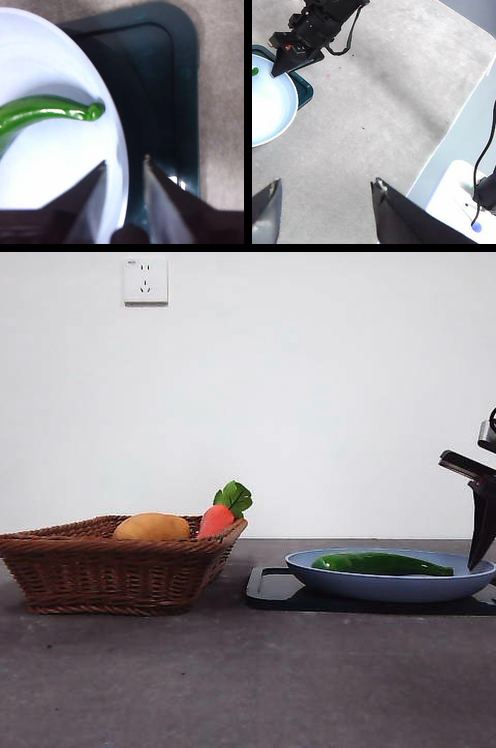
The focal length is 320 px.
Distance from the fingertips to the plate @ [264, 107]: four hundred thirty-four millimetres.
